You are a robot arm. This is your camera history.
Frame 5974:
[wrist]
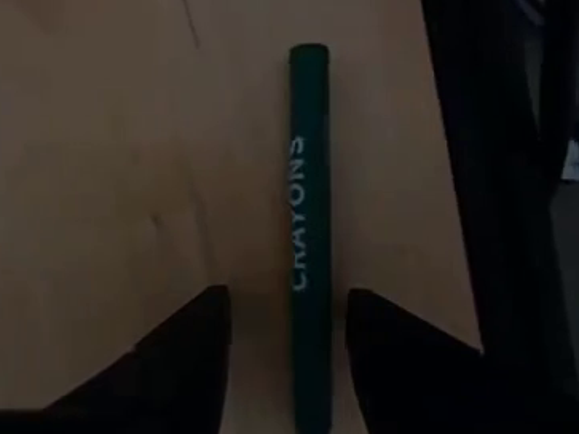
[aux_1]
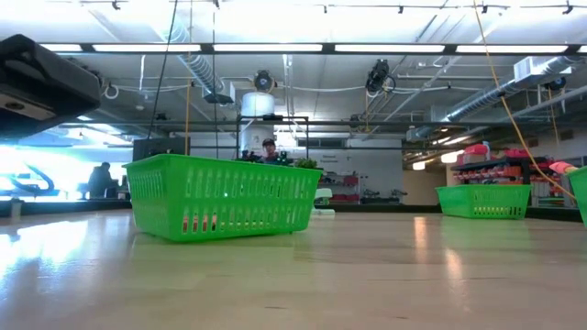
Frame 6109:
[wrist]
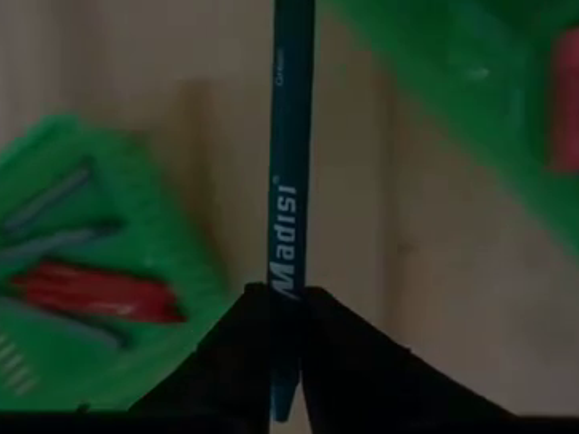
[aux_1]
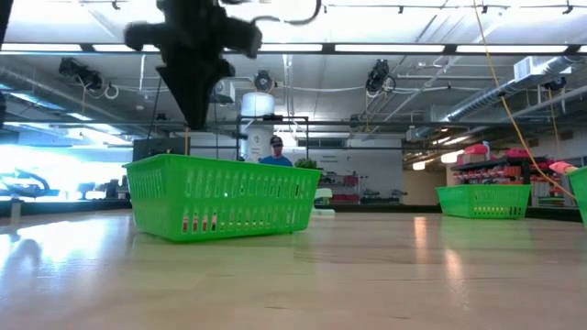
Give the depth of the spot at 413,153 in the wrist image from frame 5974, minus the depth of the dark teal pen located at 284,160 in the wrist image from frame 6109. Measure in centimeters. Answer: 2.7 cm
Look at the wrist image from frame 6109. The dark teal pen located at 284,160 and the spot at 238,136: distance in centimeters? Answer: 13.3 cm
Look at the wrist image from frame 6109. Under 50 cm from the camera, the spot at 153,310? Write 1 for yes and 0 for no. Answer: 1
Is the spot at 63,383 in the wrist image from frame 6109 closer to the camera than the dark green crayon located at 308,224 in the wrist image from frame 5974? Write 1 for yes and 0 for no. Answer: 0
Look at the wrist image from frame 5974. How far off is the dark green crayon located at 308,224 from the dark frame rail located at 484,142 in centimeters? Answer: 4.5 cm
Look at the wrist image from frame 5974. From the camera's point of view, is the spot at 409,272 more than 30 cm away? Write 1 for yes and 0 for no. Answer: 0
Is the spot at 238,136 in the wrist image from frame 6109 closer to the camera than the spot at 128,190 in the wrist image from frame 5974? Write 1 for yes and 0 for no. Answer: 0
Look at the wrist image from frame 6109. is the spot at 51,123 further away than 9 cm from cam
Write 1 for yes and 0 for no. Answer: 1
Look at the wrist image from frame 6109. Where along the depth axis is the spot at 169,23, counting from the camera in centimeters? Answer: 21.2 cm
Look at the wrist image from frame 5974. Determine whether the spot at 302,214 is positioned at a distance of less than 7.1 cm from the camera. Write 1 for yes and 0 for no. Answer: 0
